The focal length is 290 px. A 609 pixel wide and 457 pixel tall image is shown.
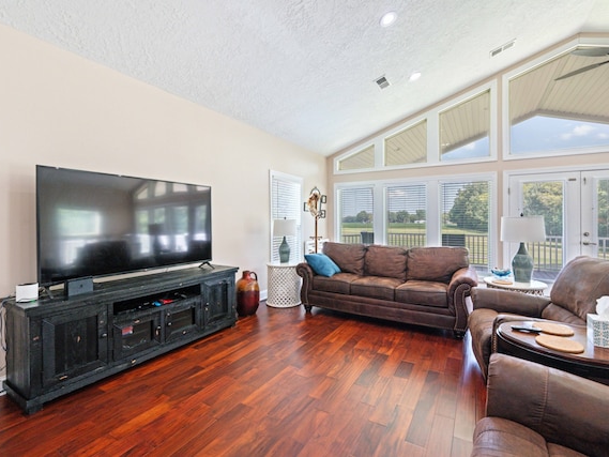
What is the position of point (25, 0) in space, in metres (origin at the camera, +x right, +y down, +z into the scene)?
(-1.99, -1.63, 2.18)

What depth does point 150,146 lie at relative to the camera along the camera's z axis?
329 centimetres

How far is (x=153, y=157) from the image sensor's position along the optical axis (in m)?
3.32

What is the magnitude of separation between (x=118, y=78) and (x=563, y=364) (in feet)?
13.7

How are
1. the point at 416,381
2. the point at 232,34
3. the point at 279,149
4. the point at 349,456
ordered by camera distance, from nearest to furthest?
the point at 349,456, the point at 416,381, the point at 232,34, the point at 279,149

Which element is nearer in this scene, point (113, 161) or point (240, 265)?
point (113, 161)

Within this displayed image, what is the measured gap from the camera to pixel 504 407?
1200 mm

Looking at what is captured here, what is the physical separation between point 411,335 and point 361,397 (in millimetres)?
1432

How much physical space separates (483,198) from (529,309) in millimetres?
2810

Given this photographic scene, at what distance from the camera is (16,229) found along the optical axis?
242 centimetres

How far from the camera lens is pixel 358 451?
1.65 meters

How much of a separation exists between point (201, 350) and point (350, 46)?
361 centimetres

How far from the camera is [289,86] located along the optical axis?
3.75 metres

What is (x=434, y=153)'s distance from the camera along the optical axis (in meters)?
5.23

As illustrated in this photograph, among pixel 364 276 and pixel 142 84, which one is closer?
pixel 142 84

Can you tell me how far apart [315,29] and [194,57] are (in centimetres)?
124

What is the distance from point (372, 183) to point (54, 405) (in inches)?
212

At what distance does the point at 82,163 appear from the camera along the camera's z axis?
2779 millimetres

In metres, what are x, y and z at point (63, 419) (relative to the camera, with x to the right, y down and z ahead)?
(-1.59, 1.26, 2.02)

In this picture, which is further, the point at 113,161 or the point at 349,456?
the point at 113,161

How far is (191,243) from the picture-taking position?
3432 mm

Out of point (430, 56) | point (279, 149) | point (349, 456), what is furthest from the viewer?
point (279, 149)

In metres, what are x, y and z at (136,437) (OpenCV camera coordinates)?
(-1.01, 1.26, 1.82)
